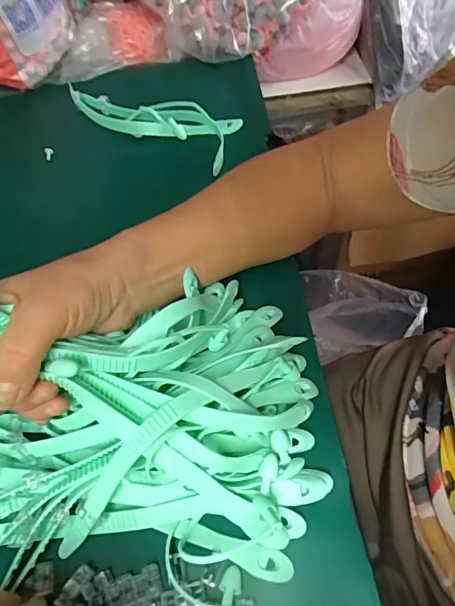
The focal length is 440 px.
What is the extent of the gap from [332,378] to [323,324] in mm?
464

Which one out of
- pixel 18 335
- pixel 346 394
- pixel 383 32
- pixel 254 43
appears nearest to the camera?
pixel 18 335

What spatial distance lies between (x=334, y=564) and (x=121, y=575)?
0.124m

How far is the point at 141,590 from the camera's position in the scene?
9.66 inches

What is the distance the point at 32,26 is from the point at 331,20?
13.48 inches

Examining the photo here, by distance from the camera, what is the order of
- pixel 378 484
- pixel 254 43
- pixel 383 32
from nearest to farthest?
1. pixel 378 484
2. pixel 254 43
3. pixel 383 32

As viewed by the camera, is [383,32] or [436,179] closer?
[436,179]

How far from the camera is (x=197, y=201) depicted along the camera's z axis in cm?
31.3

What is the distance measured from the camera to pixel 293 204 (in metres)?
0.324

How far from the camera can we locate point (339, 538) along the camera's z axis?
0.833 feet

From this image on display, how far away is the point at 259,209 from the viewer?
316 mm

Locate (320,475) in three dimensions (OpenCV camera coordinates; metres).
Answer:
(0.058, 0.107, 0.267)

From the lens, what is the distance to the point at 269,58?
0.562m

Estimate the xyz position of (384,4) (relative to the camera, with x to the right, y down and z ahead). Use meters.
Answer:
(0.200, -0.378, 0.571)

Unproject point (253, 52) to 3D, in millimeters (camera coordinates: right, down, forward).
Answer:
(32, -291, 529)

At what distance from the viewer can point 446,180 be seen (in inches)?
10.31

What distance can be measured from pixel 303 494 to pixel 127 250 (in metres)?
0.183

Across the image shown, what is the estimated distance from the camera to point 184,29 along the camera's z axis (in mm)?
499

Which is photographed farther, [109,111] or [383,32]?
[383,32]

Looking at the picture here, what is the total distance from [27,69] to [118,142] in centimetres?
13.4

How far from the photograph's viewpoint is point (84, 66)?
53.2 centimetres

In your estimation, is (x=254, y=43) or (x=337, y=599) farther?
(x=254, y=43)

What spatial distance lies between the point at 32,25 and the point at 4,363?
1.390 feet
